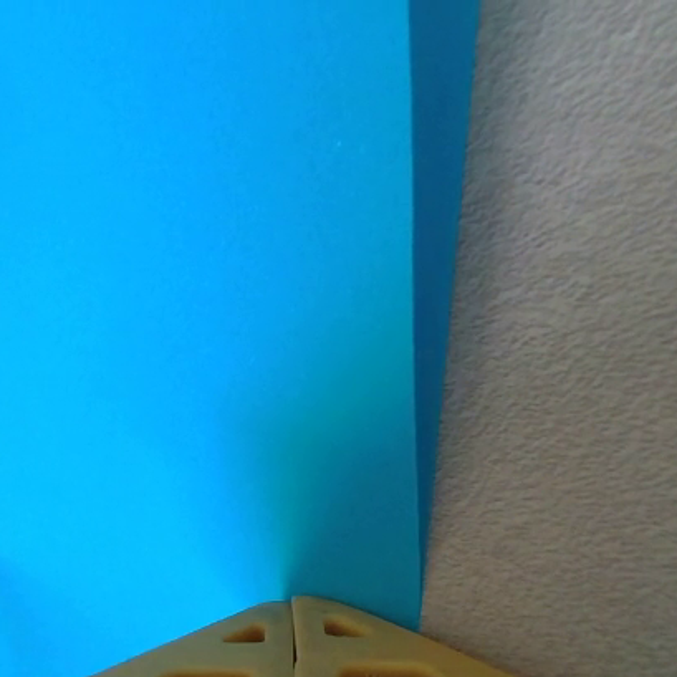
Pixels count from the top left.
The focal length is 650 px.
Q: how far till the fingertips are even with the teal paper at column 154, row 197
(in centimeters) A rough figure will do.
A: Roughly 1 centimeter ahead of the tips.
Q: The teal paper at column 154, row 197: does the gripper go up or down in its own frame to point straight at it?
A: It's up in the gripper's frame.
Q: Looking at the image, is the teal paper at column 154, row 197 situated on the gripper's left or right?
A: Pretty sure it's left.
